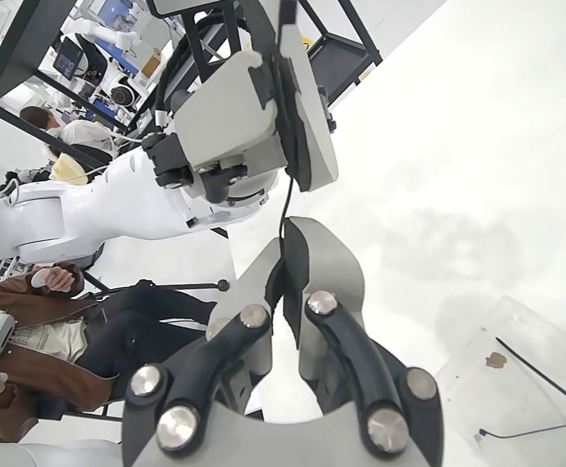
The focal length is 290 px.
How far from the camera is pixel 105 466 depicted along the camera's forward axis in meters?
0.40

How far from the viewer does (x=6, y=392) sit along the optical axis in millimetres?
830

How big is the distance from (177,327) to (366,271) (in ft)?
2.72

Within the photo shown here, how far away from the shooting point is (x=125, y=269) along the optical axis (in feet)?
7.05

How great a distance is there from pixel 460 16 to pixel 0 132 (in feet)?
13.99

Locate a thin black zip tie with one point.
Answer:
(286,206)

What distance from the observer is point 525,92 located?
262mm

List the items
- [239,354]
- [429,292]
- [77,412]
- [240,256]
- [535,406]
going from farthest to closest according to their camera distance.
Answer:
[77,412] > [240,256] > [429,292] > [535,406] > [239,354]

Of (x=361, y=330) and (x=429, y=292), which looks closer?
(x=361, y=330)

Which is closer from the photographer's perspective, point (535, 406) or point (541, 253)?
point (535, 406)

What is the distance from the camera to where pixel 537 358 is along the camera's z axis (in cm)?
19.0

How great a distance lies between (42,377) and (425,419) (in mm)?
1202

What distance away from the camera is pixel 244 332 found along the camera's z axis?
7.9 cm

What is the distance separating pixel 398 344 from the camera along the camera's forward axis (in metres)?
0.26

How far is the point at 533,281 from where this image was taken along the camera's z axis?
0.21 metres

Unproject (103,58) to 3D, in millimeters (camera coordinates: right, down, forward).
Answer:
(-1226, -1173, 1838)

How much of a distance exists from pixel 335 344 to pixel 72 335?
121.8 cm

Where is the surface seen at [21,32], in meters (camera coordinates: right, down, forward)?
(-0.551, -0.418, 0.542)
